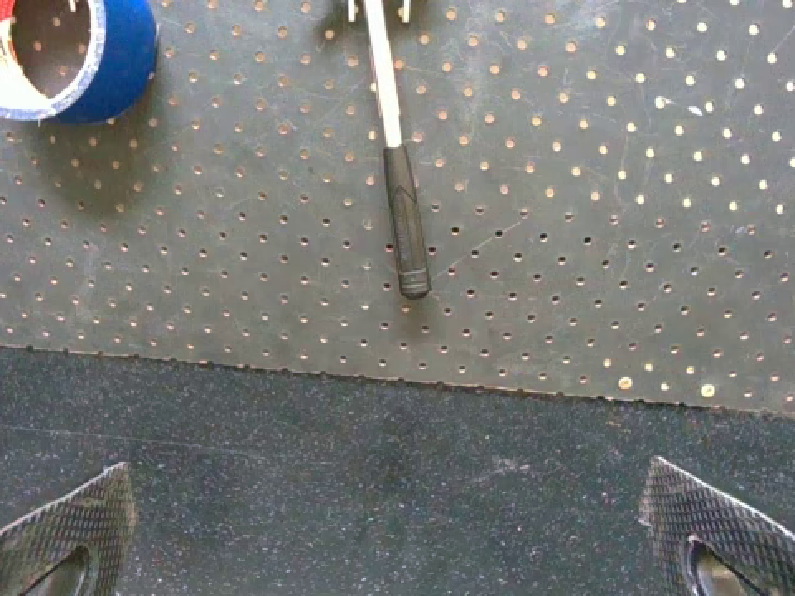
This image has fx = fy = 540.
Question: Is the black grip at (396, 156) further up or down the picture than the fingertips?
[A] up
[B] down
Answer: [A] up

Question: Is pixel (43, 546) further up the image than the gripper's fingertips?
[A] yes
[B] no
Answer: [B] no

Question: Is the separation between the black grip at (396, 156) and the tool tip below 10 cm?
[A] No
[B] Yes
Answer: [A] No

